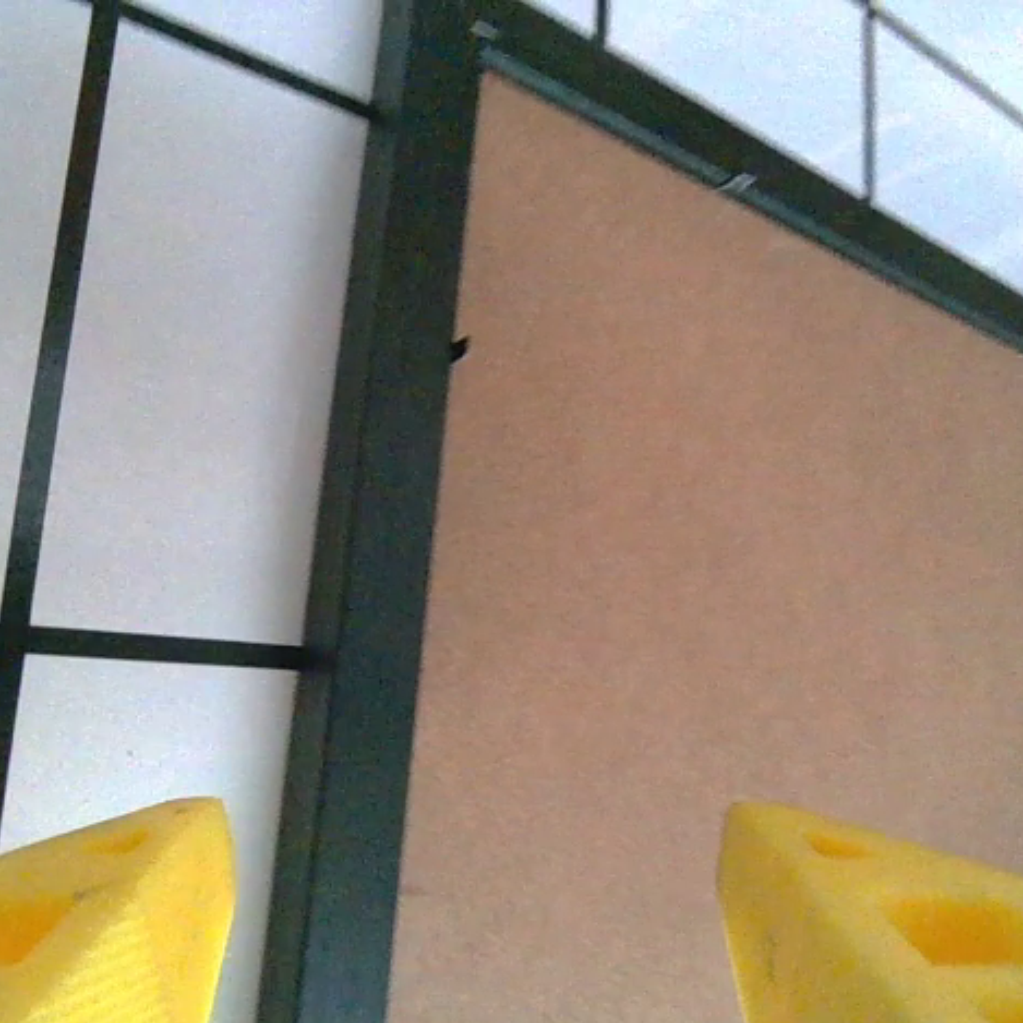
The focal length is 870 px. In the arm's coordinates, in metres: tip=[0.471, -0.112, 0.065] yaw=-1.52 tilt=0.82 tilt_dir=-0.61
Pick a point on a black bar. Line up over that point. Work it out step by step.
Black bar: pixel (323, 991)
Going straight down, the gripper lands at: (313, 792)
Gap right in the image: about 0.004 m
Gap up in the image: about -0.029 m
Image right, in the arm's axes = (cos(yaw), sin(yaw)) = (cos(-1.52), sin(-1.52)) = (0.051, -0.999)
Image up, in the arm's axes = (-sin(yaw), cos(yaw)) = (0.999, 0.051)
Move = gap right * image right + gap up * image up = 0.004 * (0.051, -0.999) + (-0.029) * (0.999, 0.051) = (-0.029, -0.005) m
New position = tip + move = (0.471, -0.112) + (-0.029, -0.005) = (0.442, -0.117) m
Distance to move = sqrt((-0.029)^2 + (-0.005)^2) = 0.029 m
Lined up before the move (within 0.02 m)? 0.029 >= 0.02, so no
